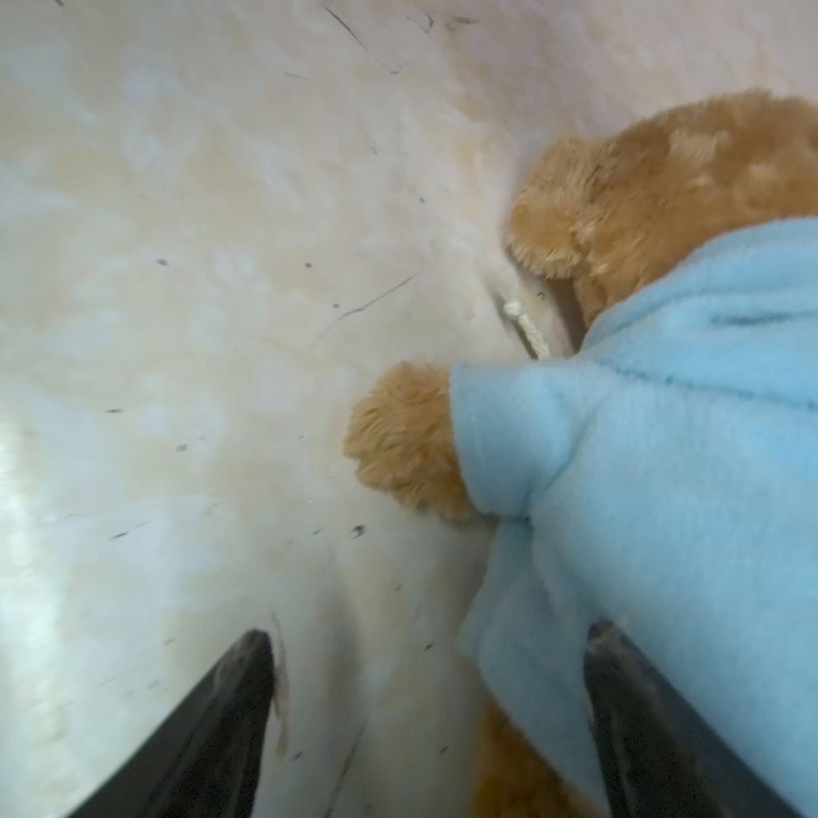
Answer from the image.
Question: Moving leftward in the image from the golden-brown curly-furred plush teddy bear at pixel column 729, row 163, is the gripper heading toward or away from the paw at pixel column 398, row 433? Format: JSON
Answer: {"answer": "toward"}

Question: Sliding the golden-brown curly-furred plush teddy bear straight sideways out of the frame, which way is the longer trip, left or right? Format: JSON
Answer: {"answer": "left"}

